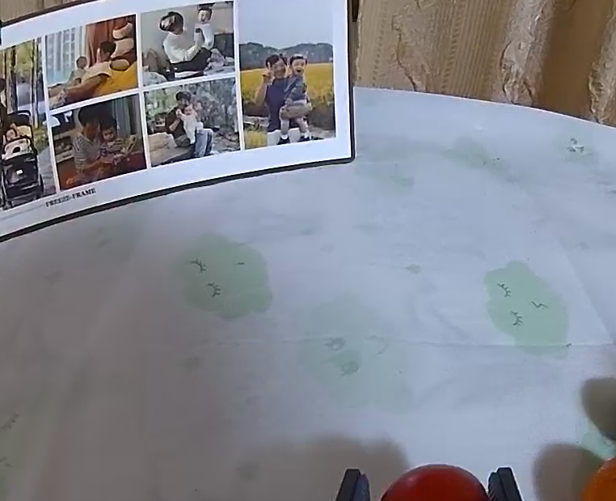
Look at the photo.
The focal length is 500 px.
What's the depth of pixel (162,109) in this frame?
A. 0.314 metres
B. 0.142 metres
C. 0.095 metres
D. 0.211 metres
A.
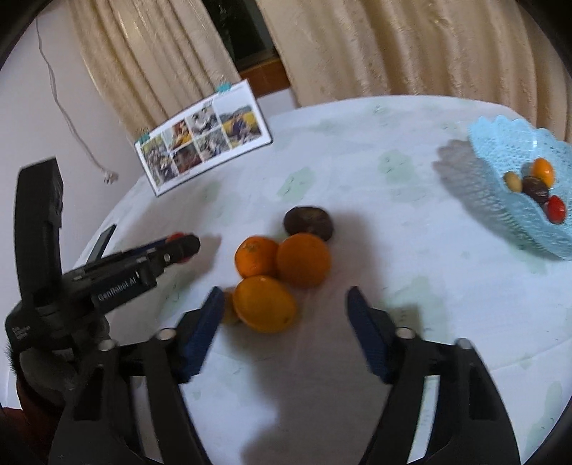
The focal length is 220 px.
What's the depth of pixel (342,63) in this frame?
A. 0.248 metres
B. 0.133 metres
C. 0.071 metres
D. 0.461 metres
D.
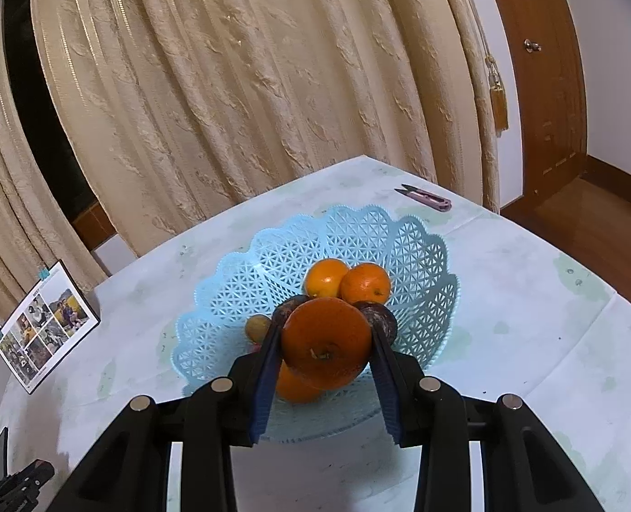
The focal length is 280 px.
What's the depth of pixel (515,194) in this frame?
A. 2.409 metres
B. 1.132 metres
B.
